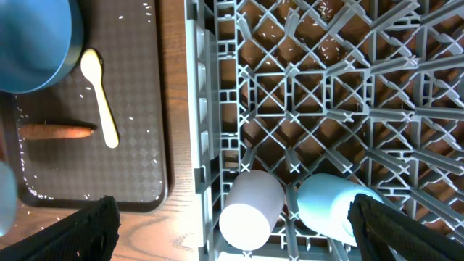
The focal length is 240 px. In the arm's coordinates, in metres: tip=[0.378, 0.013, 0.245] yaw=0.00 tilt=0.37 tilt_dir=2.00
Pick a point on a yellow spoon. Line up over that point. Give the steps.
Yellow spoon: pixel (90, 66)
Spot straight below the gripper: (259, 138)
Offset right in the image ≈ -0.263 m
Offset up in the image ≈ 0.108 m
Image right, in the arm's axes = (cos(yaw), sin(yaw)) = (cos(0.00), sin(0.00)) = (1.000, 0.000)
Image up, in the arm's axes = (-sin(yaw), cos(yaw)) = (0.000, 1.000)
Move = offset right × image right + offset up × image up = -0.263 × (1.000, 0.000) + 0.108 × (0.000, 1.000) = (-0.263, 0.108) m
New position = tip + move = (0.378, 0.013) + (-0.263, 0.108) = (0.115, 0.121) m
Length of the move = √((-0.263)² + 0.108²) = 0.284 m
Lined up before the move (within 0.02 m)? 0.284 ≥ 0.02, so no
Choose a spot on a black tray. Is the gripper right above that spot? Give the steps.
Black tray: pixel (75, 171)
Spot straight below the gripper: (259, 138)
Offset right in the image ≈ -0.317 m
Offset up in the image ≈ -0.067 m
Image right, in the arm's axes = (cos(yaw), sin(yaw)) = (cos(0.00), sin(0.00)) = (1.000, 0.000)
Image up, in the arm's axes = (-sin(yaw), cos(yaw)) = (0.000, 1.000)
Move = offset right × image right + offset up × image up = -0.317 × (1.000, 0.000) + (-0.067) × (0.000, 1.000) = (-0.317, -0.067) m
New position = tip + move = (0.378, 0.013) + (-0.317, -0.067) = (0.061, -0.054) m
Length of the move = √((-0.317)² + (-0.067)²) = 0.324 m
Lined up (within 0.02 m)? 0.324 ≥ 0.02, so no
